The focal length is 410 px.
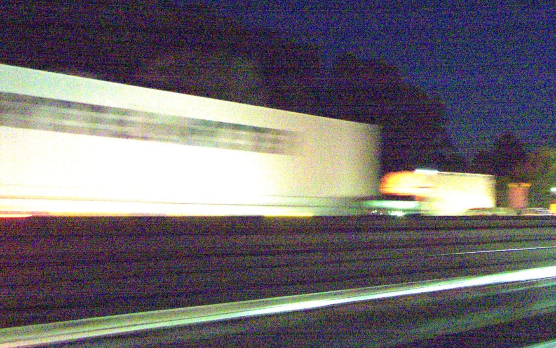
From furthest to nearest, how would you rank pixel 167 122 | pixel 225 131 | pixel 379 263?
pixel 225 131, pixel 167 122, pixel 379 263

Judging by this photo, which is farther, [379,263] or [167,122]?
[167,122]

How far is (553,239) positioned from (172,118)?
29.4 feet

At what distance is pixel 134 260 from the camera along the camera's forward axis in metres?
3.49

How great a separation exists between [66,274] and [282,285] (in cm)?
191

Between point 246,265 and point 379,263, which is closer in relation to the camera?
point 246,265

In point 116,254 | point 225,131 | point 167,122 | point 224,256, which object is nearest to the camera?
point 116,254

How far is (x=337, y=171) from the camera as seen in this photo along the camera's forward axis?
13100 millimetres

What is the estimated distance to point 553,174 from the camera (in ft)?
164

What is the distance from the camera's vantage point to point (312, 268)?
4244 millimetres

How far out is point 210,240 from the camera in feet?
12.3

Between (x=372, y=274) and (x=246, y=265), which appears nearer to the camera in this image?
(x=246, y=265)

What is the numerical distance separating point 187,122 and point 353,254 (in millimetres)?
7662

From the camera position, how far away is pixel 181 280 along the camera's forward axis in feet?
11.7

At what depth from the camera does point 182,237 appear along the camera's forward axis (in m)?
3.69

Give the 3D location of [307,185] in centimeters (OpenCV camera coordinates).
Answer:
(92, 33, 1256)

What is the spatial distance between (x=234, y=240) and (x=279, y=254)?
528 millimetres

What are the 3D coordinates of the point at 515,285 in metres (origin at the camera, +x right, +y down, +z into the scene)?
(3.99, 1.78, 6.38)

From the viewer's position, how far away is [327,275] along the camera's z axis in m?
4.40

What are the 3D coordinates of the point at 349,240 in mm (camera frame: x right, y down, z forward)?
(786, 706, 4394)

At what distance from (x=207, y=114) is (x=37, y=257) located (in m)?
8.33

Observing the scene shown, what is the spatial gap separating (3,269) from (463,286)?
5960 millimetres

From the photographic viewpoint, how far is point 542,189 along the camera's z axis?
50.3 meters
